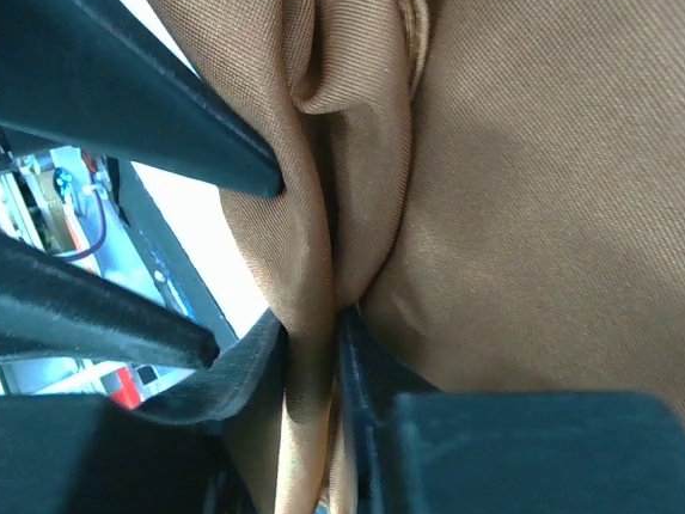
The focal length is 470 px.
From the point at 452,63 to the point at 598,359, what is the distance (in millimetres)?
61

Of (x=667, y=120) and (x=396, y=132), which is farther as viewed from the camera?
(x=396, y=132)

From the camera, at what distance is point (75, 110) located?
93mm

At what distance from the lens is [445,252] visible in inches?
4.25

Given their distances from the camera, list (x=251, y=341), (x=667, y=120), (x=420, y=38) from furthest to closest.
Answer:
1. (x=251, y=341)
2. (x=420, y=38)
3. (x=667, y=120)

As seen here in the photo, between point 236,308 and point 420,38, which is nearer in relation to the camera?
point 420,38

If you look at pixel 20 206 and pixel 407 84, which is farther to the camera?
pixel 20 206

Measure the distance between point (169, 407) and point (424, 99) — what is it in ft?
0.242

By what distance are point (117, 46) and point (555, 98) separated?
72mm

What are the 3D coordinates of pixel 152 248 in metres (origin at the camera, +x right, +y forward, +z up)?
(-0.158, 0.387, 0.007)

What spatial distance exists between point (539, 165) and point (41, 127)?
10.3 cm

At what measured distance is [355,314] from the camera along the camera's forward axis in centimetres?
12.9

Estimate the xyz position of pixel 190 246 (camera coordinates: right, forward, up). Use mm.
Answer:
(-95, 292, 6)

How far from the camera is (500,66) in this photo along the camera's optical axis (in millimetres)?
79

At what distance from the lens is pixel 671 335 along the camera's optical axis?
74 mm

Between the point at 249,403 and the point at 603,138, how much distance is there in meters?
0.072

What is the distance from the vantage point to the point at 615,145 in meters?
0.070

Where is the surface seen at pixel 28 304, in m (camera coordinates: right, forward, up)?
(-0.044, 0.064, -0.007)

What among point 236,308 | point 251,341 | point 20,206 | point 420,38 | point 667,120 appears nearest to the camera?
point 667,120

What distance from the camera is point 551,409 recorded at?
0.034 m

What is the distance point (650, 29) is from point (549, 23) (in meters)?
0.014

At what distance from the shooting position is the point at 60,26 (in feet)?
0.247

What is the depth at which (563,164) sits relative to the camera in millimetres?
77
